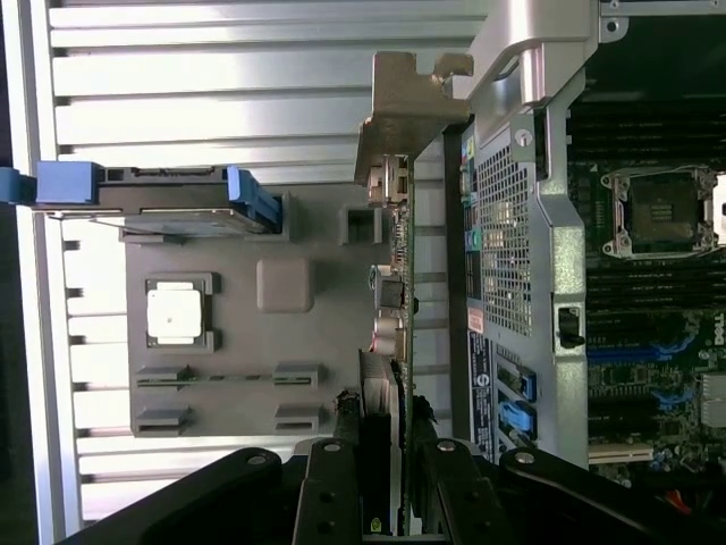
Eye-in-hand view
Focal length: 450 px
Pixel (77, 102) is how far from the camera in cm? About 37.4 centimeters.
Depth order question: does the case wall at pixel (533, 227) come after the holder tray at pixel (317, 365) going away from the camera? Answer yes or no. No.
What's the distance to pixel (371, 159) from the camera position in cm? About 14.5 centimeters.
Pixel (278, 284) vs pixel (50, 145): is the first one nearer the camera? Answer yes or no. Yes.
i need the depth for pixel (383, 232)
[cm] About 37.1 centimeters.
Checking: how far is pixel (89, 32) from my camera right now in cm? About 37.2 centimeters.
